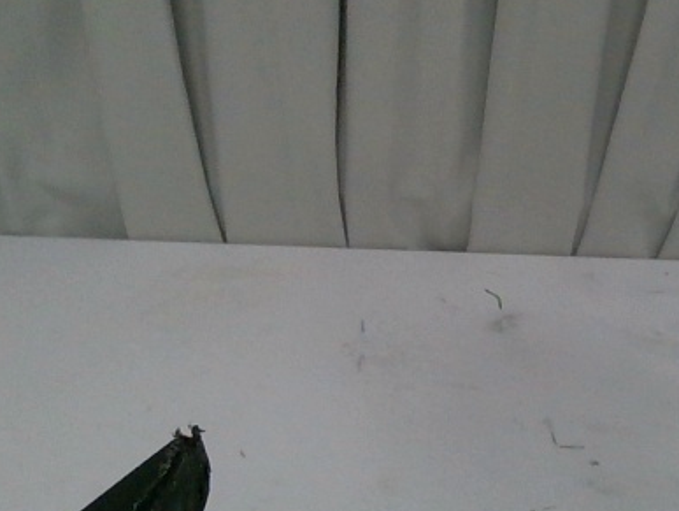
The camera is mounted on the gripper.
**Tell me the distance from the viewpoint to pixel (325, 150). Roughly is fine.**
63 cm

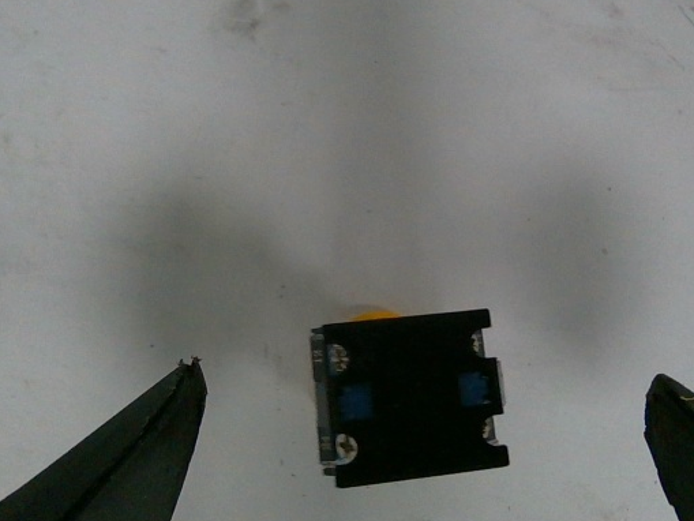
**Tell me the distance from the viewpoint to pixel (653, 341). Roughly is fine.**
19 cm

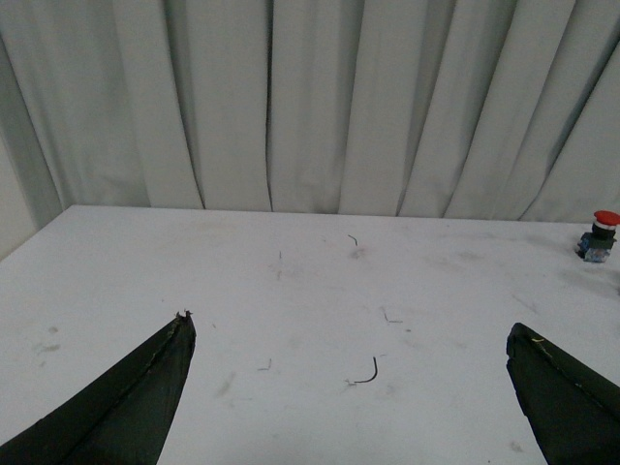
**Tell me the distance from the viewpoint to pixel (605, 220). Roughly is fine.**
57 cm

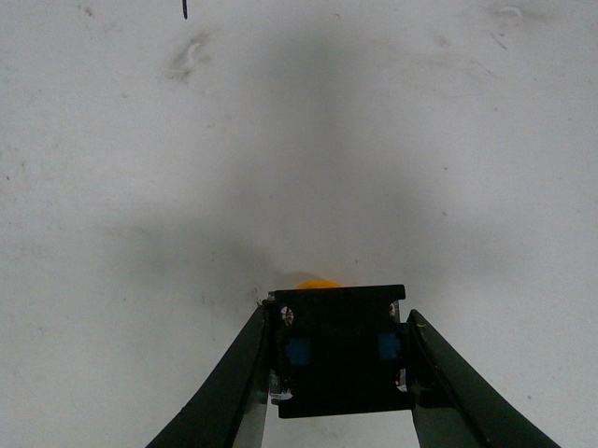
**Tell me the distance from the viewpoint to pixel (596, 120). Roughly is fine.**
19 cm

